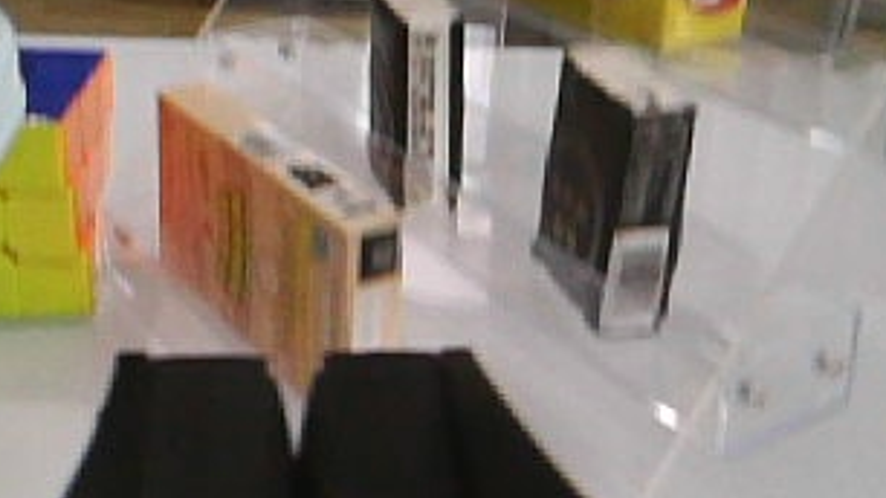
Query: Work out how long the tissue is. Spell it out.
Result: eight centimetres
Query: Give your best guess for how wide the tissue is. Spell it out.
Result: five centimetres
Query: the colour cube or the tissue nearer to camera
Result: the tissue
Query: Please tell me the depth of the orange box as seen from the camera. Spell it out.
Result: fifty-four centimetres
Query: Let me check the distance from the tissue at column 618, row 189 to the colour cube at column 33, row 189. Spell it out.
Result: twenty-five centimetres
